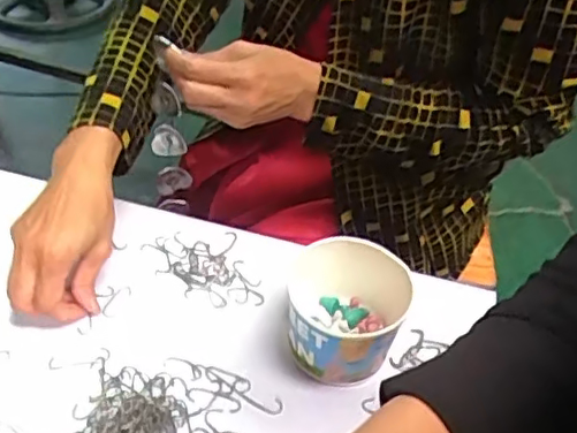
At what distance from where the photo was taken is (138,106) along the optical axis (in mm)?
601

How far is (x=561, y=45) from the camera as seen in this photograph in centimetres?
56.3

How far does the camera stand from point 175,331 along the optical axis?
0.551 m

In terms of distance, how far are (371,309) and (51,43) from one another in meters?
2.311

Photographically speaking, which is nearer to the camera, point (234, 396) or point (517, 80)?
point (234, 396)

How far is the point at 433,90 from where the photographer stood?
622 millimetres

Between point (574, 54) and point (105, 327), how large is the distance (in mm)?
443

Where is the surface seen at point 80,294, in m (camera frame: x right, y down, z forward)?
(-0.168, 0.063, 0.547)

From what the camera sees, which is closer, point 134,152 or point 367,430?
point 367,430

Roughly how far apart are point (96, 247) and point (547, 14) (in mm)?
403

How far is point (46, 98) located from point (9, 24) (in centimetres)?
53.5

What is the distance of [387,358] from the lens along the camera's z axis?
1.802ft

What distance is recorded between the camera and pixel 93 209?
1.726 ft

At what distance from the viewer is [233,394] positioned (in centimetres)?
51.2

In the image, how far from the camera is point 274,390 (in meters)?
0.518

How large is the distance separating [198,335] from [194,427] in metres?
0.081

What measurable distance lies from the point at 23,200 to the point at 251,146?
0.268 metres

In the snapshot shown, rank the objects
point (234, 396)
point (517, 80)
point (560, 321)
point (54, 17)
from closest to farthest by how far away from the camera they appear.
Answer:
1. point (560, 321)
2. point (234, 396)
3. point (517, 80)
4. point (54, 17)

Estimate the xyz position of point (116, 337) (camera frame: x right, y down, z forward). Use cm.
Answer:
(-13.6, 9.6, 53.8)

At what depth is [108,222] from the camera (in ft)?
1.769

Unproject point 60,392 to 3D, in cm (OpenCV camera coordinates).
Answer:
(-16.8, 13.0, 50.0)

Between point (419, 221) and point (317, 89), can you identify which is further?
point (419, 221)

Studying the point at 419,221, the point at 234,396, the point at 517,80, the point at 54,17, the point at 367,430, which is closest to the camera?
the point at 367,430
